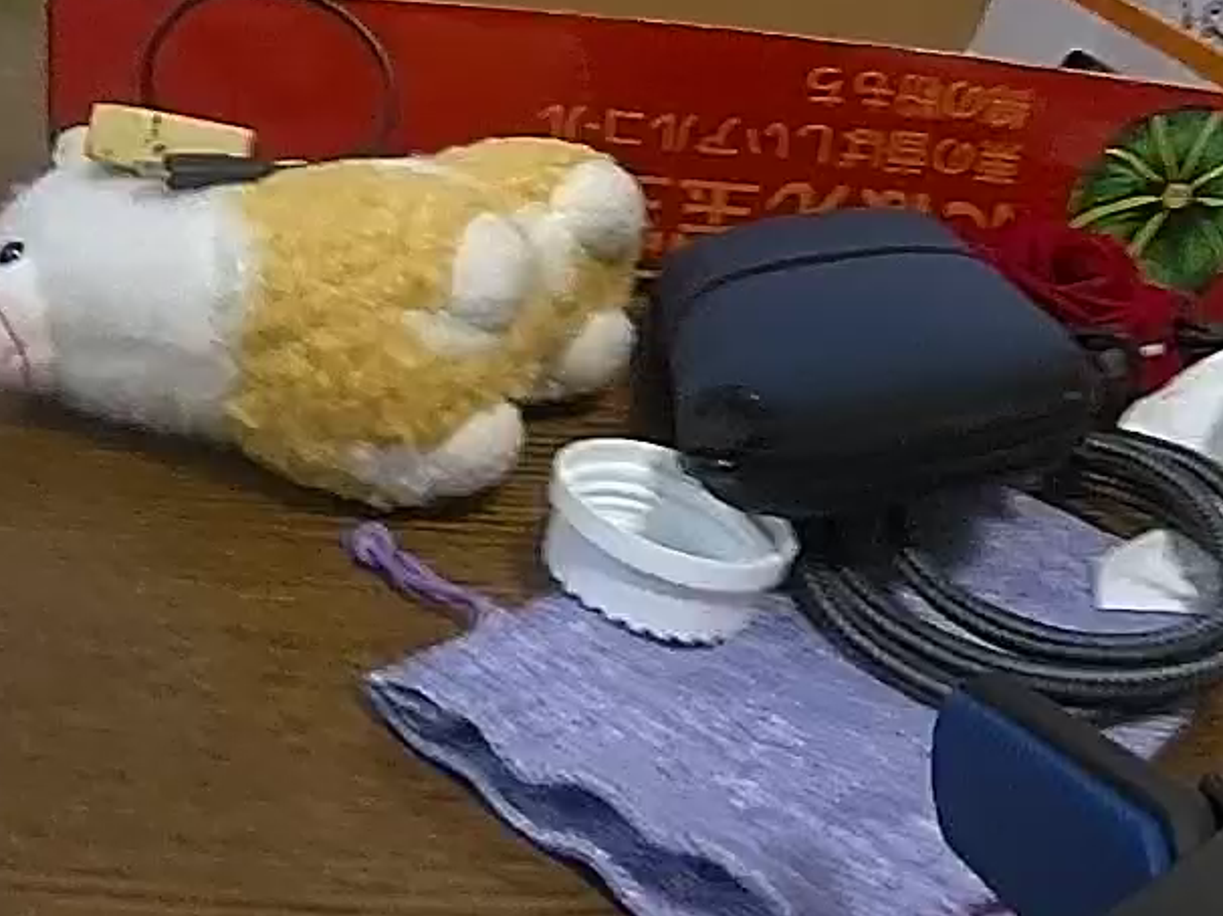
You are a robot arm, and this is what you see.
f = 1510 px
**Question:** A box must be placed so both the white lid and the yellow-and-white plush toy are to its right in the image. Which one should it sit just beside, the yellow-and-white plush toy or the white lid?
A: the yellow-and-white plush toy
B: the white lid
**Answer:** A

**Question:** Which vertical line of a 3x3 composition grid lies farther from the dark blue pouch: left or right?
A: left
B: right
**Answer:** A

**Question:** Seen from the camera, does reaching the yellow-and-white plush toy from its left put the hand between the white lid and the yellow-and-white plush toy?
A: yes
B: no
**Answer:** B

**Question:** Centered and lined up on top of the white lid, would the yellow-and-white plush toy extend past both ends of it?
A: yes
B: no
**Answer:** A

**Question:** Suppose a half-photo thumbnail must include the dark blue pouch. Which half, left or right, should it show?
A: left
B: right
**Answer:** B

